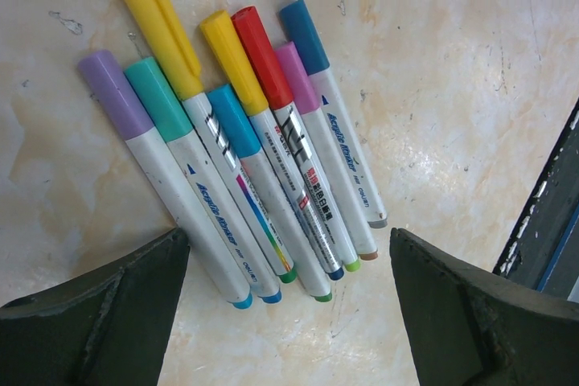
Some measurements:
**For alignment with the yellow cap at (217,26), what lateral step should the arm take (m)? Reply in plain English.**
The side-to-side move that centers the gripper on the yellow cap at (217,26) is 0.027 metres to the left.

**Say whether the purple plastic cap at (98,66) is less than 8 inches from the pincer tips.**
yes

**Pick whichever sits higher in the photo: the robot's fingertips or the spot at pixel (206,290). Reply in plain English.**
In the photo, the robot's fingertips appear higher than the spot at pixel (206,290).

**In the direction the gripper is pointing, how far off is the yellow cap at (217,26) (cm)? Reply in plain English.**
Looking down the gripper's axis, the fingertips are behind the yellow cap at (217,26) by 5.1 centimetres.

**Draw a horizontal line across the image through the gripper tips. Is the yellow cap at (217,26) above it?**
Yes.

